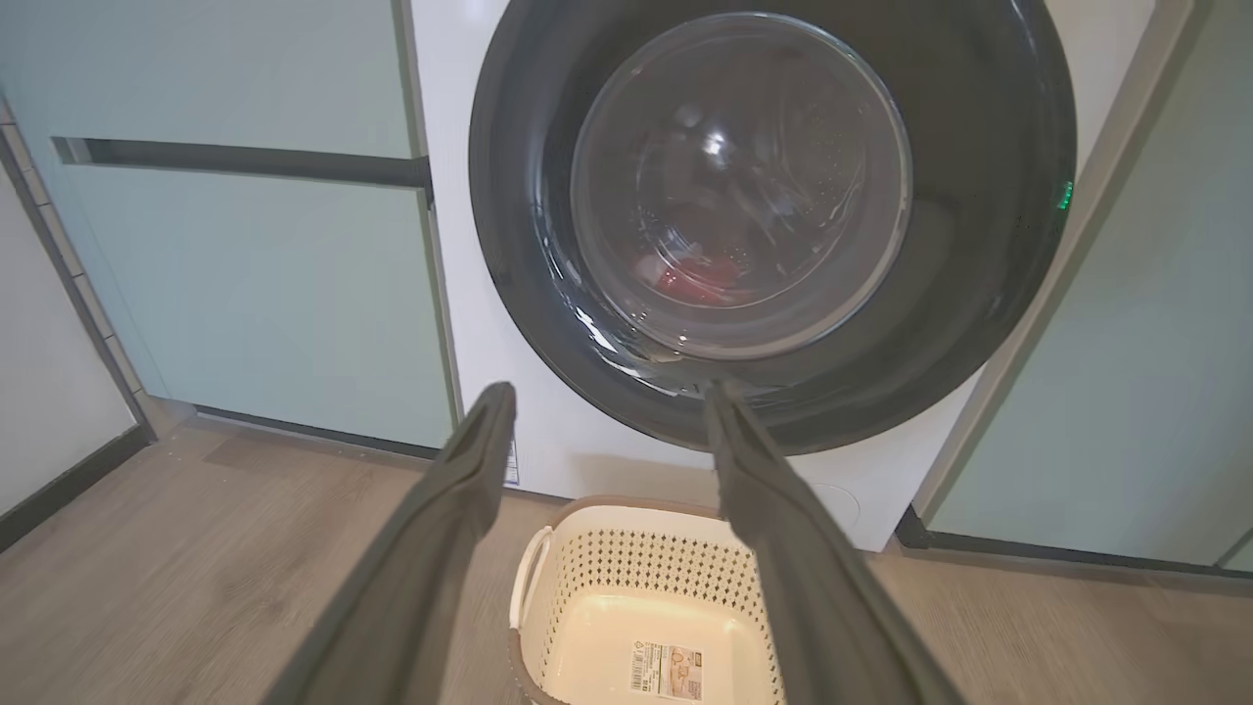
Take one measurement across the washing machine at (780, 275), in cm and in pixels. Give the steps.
Physical size ≈ 55.5 cm
Endpoints: (440, 275), (1044, 275)
Size in pixels = 1044 - 440 = 604 px
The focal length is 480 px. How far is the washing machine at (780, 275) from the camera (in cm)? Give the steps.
Distance from the camera = focal length * physical size / size in pixels = 480 * 55.5 / 604 = 44.1 cm
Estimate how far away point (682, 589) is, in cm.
60.3
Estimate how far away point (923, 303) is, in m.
0.430
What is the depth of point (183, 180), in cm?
57.2
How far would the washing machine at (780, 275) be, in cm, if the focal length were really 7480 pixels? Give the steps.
Distance from the camera = focal length * physical size / size in pixels = 7480 * 55.5 / 604 = 687.3 cm
